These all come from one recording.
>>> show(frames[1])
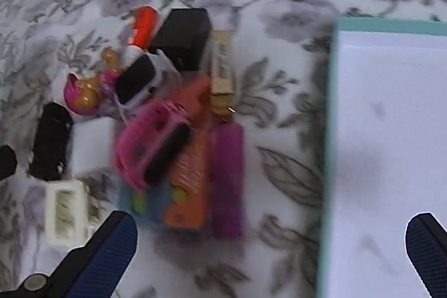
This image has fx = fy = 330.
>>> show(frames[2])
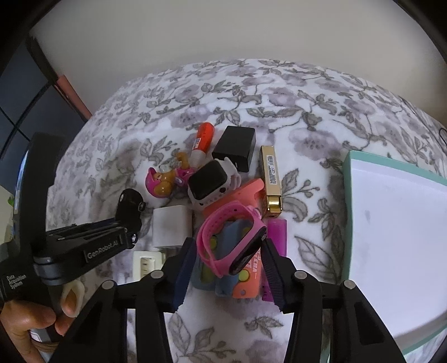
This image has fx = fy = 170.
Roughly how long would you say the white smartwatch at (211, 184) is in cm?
About 5.3 centimetres.
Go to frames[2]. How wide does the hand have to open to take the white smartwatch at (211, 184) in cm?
About 3.5 centimetres.
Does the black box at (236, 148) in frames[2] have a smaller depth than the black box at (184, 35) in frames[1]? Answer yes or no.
Yes.
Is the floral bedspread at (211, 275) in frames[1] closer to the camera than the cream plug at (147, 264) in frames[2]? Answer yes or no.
No.
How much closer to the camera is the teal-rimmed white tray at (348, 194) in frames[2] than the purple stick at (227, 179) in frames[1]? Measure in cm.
7.1 centimetres.
